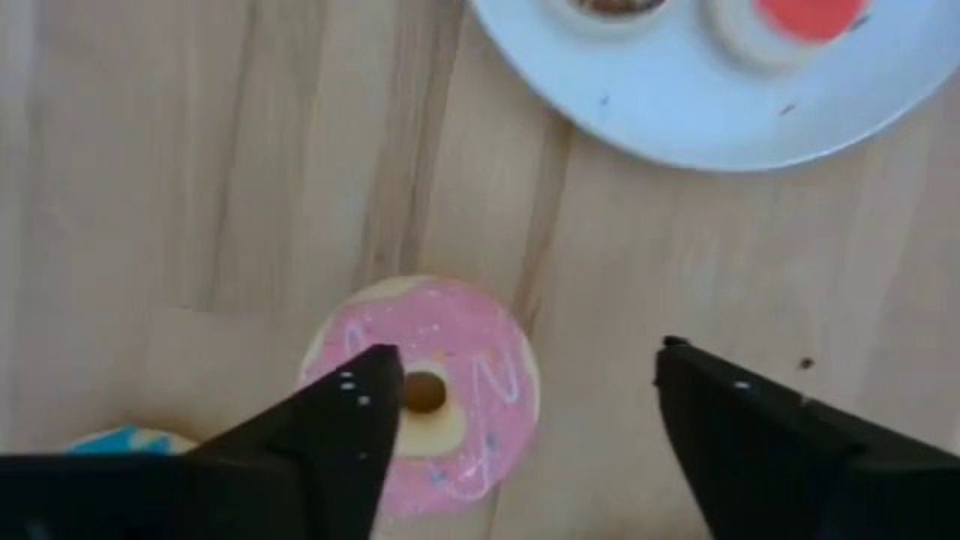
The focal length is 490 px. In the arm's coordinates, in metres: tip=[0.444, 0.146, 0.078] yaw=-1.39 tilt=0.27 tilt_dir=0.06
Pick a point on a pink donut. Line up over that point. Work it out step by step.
Pink donut: pixel (425, 314)
Where the gripper would land: (509, 313)
Error right in the picture ~ -0.027 m
Error up in the picture ~ 0.002 m
Picture right, in the arm's axes = (cos(yaw), sin(yaw)) = (cos(-1.39), sin(-1.39)) = (0.180, -0.984)
Picture up, in the arm's axes = (-sin(yaw), cos(yaw)) = (0.984, 0.180)
Move = error right * picture right + error up * picture up = -0.027 * (0.180, -0.984) + 0.002 * (0.984, 0.180) = (-0.003, 0.027) m
Target = tip + move = (0.444, 0.146) + (-0.003, 0.027) = (0.441, 0.173) m
Length of the move = sqrt((-0.003)**2 + 0.027**2) = 0.027 m
Lined up before moving (within 0.02 m)? 0.027 >= 0.02, so no
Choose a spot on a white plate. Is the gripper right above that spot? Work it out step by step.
White plate: pixel (651, 87)
Where the gripper would land: (509, 313)
Error right in the picture ~ 0.049 m
Error up in the picture ~ 0.077 m
Picture right, in the arm's axes = (cos(yaw), sin(yaw)) = (cos(-1.39), sin(-1.39)) = (0.180, -0.984)
Picture up, in the arm's axes = (-sin(yaw), cos(yaw)) = (0.984, 0.180)
Move = error right * picture right + error up * picture up = 0.049 * (0.180, -0.984) + 0.077 * (0.984, 0.180) = (0.085, -0.034) m
Target = tip + move = (0.444, 0.146) + (0.085, -0.034) = (0.529, 0.112) m
Length of the move = sqrt(0.085**2 + (-0.034)**2) = 0.092 m
Lined up (within 0.02 m)? 0.092 >= 0.02, so no
